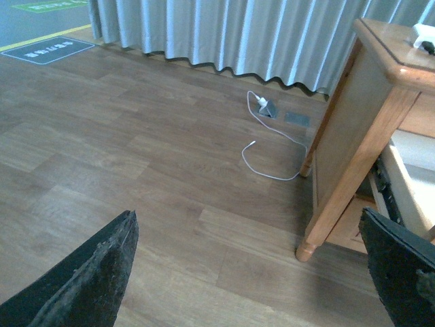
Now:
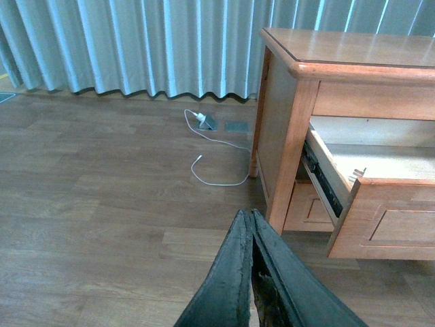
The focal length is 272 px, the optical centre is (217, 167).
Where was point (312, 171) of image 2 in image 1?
[380, 190]
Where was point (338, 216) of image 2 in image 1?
hidden
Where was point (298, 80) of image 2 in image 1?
[393, 86]
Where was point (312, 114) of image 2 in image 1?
[398, 127]
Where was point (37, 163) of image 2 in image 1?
[100, 114]
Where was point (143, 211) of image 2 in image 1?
[187, 183]
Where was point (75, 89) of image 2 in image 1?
[146, 50]
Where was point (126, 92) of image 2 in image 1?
[193, 62]
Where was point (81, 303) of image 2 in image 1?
hidden
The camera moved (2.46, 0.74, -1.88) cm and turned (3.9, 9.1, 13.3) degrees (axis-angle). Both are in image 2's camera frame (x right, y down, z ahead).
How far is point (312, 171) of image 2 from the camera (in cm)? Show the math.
Match in image 1: (380, 190)
Lens distortion: small
With the camera's turn undone = (380, 190) rotated by (-3.9, -9.1, -13.3) degrees = (330, 175)
Disparity in x = 330 − 312 = 18 px
Pixels from centre = 330 − 217 = 113 px
Depth = (focal length × move right − pixels from centre × move ahead) ÷ disparity = (272 × 2.46 − 113 × (-1.88)) ÷ 18 = (669.12 − (-212.44)) ÷ 18 = 881.56 ÷ 18 = 49.0 cm
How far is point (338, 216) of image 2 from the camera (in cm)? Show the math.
Match in image 1: hidden, so can't triangulate
Depth by eye ≈ 37.6 cm
